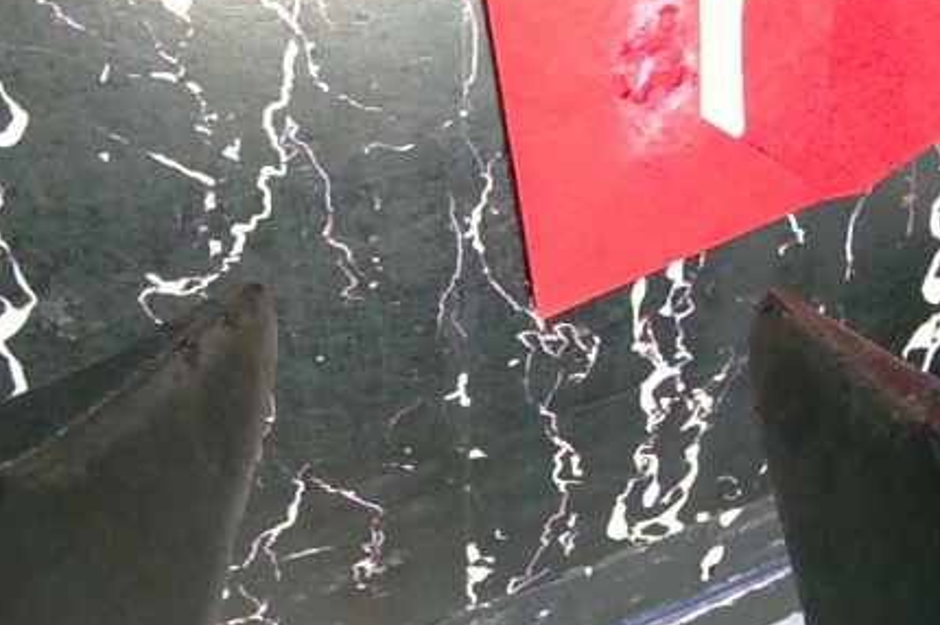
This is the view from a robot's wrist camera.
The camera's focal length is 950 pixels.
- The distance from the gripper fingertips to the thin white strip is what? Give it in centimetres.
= 15.2
